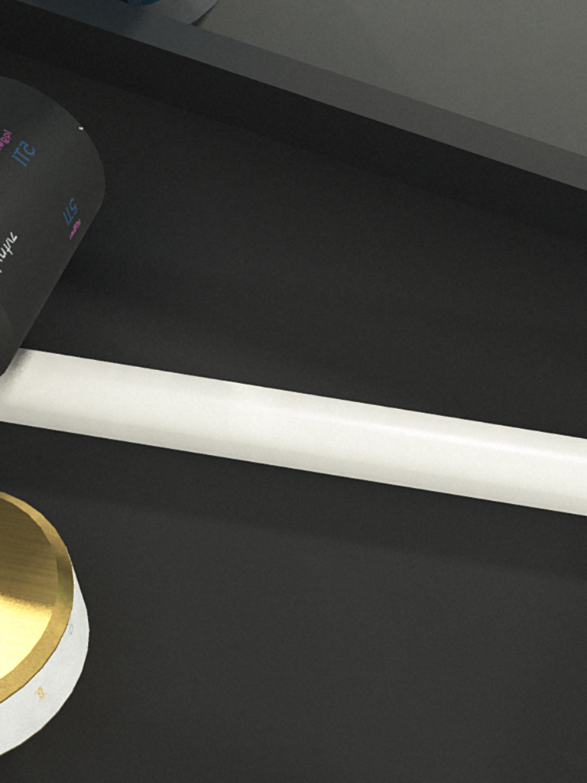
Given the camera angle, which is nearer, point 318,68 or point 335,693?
point 318,68

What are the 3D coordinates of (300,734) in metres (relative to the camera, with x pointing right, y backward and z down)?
(0.002, -0.652, 0.114)

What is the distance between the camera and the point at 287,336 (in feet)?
2.19

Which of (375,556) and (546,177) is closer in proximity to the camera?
(546,177)

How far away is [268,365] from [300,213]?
53mm

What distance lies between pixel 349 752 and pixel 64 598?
4.94 inches

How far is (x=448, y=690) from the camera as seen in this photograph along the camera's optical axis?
0.65m

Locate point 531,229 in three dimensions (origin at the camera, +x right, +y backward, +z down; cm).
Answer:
(8.1, -67.0, -5.5)

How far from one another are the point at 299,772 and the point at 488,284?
0.18 m

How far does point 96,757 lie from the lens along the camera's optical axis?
651 millimetres

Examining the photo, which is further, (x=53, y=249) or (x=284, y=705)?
(x=284, y=705)

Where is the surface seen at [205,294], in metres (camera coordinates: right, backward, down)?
(-0.030, -0.668, -0.033)

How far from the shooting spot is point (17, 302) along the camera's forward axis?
0.57 m

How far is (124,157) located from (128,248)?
0.105 ft

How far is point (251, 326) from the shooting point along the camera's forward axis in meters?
0.67

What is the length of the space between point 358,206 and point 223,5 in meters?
0.09

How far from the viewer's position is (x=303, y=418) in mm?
638

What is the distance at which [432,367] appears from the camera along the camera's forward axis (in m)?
0.67

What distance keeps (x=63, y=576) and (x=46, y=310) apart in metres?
0.12

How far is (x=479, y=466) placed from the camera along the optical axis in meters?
0.64

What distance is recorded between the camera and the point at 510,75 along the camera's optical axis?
679 mm
